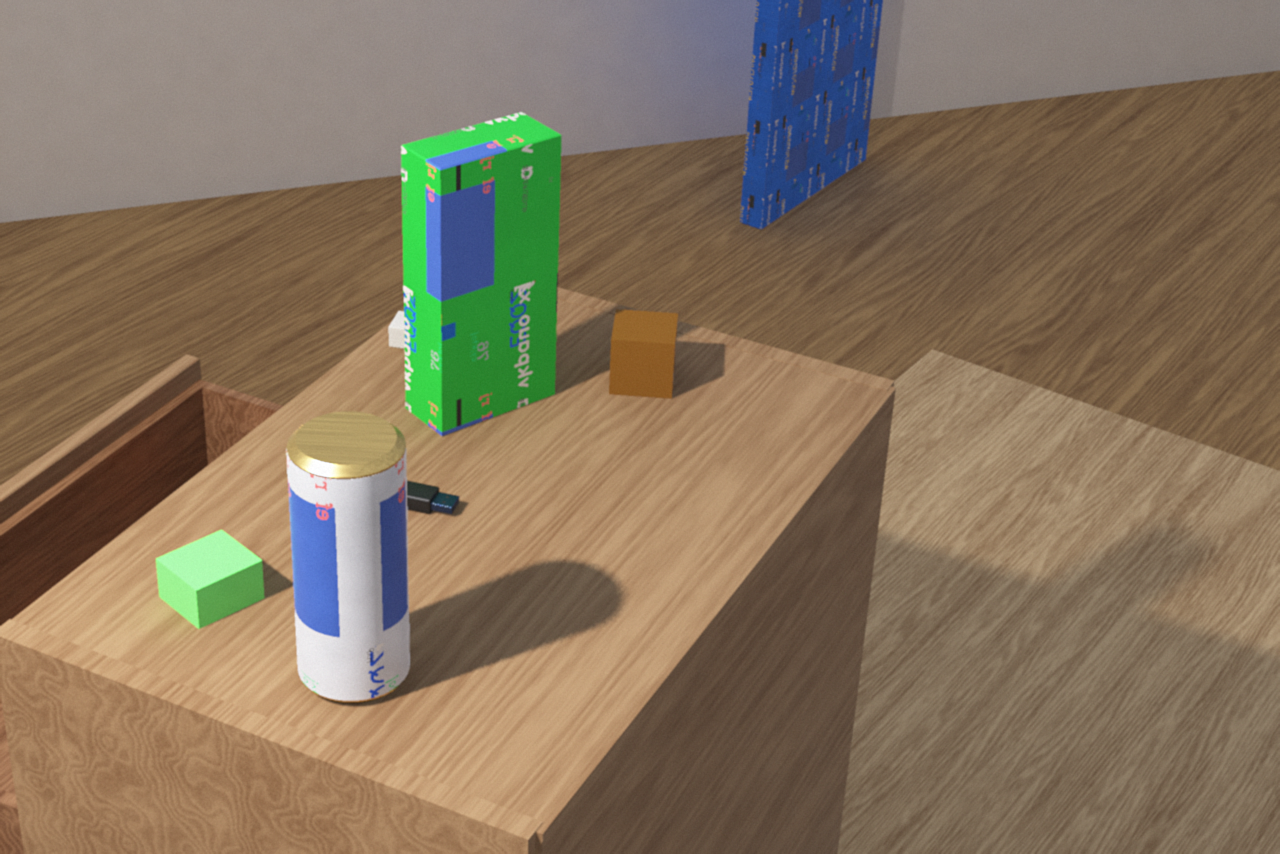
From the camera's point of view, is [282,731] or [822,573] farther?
[822,573]

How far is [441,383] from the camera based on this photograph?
3.880ft

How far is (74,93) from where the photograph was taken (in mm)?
4101

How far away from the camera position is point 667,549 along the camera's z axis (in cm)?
111.8

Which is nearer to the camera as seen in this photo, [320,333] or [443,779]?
[443,779]

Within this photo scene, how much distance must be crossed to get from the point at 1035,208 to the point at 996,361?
2.214 feet

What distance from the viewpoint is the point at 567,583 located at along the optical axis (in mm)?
1088

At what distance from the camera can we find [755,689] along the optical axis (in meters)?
1.17

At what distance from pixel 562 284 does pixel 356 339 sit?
439 mm

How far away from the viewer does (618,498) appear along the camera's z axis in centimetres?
115.6

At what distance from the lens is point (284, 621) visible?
105.1 cm

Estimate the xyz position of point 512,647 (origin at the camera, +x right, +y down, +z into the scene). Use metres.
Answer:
(-0.063, 0.108, 1.041)

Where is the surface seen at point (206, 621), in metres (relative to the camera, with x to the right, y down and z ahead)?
(-0.213, 0.096, 1.044)

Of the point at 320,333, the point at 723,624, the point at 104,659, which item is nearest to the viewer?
the point at 104,659

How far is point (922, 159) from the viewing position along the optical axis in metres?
4.63

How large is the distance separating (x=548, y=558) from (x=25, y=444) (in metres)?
2.59

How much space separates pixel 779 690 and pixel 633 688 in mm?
218
